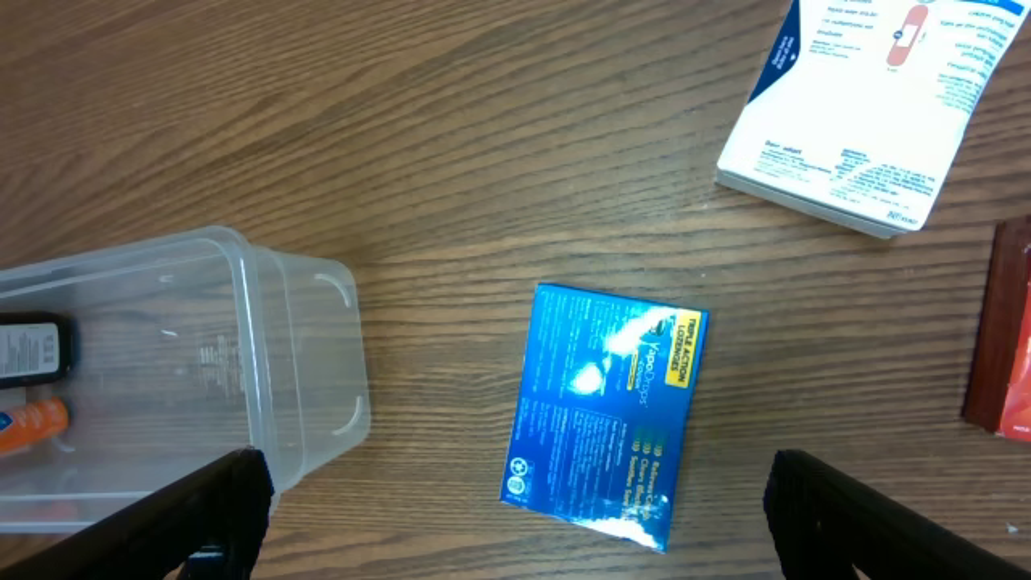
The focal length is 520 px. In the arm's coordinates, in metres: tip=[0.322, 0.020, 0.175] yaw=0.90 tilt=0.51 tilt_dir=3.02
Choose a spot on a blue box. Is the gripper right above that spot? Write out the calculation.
Blue box: at (614, 347)
Where the gripper would land: (607, 363)
Error right in the image ≈ 0.003 m
Error up in the image ≈ 0.007 m
Image right, in the arm's axes = (cos(yaw), sin(yaw)) = (cos(0.90), sin(0.90)) = (0.622, 0.783)
Image up, in the arm's axes = (-sin(yaw), cos(yaw)) = (-0.783, 0.622)
Move = error right · image right + error up · image up = 0.003 · (0.622, 0.783) + 0.007 · (-0.783, 0.622) = (-0.004, 0.007) m
Goal = tip + move = (0.322, 0.020) + (-0.004, 0.007) = (0.318, 0.027) m
Length of the move = √((-0.004)² + 0.007²) = 0.008 m
Lined up (within 0.02 m)? 0.008 < 0.02, so yes
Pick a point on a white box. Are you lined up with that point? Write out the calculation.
White box: at (843, 145)
Where the gripper would land: (607, 363)
Error right in the image ≈ 0.095 m
Error up in the image ≈ 0.092 m
Image right, in the arm's axes = (cos(yaw), sin(yaw)) = (cos(0.90), sin(0.90)) = (0.622, 0.783)
Image up, in the arm's axes = (-sin(yaw), cos(yaw)) = (-0.783, 0.622)
Move = error right · image right + error up · image up = 0.095 · (0.622, 0.783) + 0.092 · (-0.783, 0.622) = (-0.013, 0.132) m
Goal = tip + move = (0.322, 0.020) + (-0.013, 0.132) = (0.309, 0.152) m
Length of the move = √((-0.013)² + 0.132²) = 0.133 m
Lined up (within 0.02 m)? 0.133 ≥ 0.02, so no
